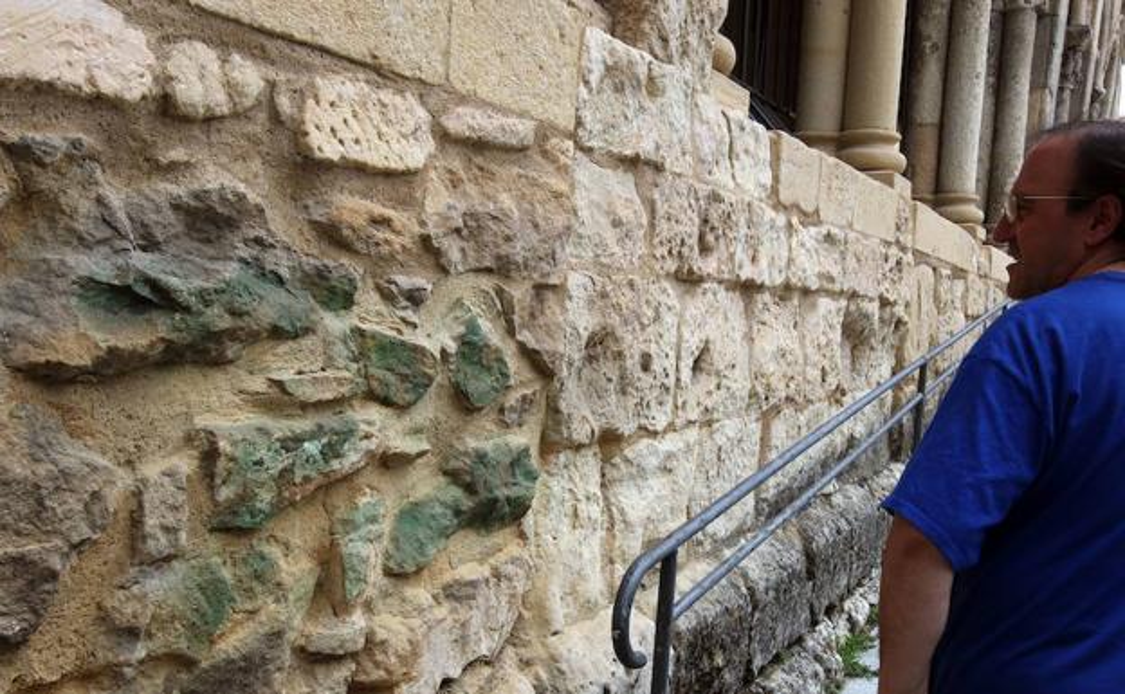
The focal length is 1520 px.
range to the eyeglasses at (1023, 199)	243.3 centimeters
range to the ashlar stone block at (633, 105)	331.5 centimeters
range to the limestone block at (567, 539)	318.3 centimeters
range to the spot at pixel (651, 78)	334.3 centimeters
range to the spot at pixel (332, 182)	259.5 centimeters
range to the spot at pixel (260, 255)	248.8 centimeters
